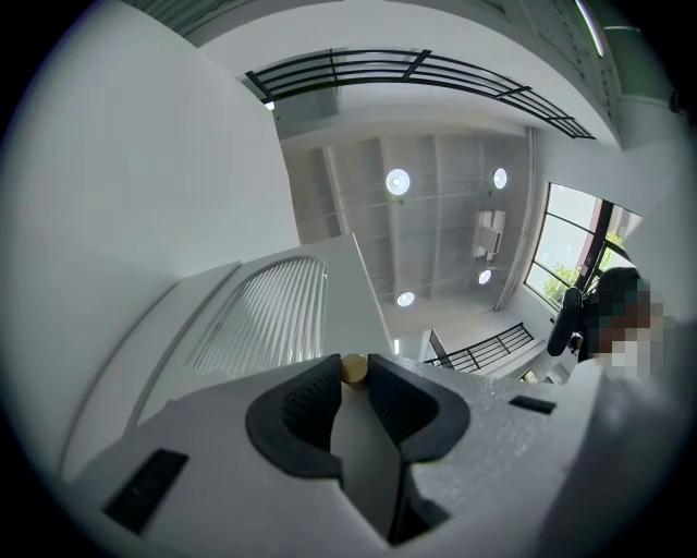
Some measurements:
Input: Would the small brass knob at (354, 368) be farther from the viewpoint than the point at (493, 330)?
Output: nope
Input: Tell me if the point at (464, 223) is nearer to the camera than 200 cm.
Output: nope
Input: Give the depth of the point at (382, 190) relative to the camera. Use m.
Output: approximately 4.091 m
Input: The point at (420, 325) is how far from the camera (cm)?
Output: approximately 558.1 cm
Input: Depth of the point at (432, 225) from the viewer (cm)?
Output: approximately 454.1 cm
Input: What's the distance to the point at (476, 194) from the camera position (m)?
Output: approximately 3.956 m
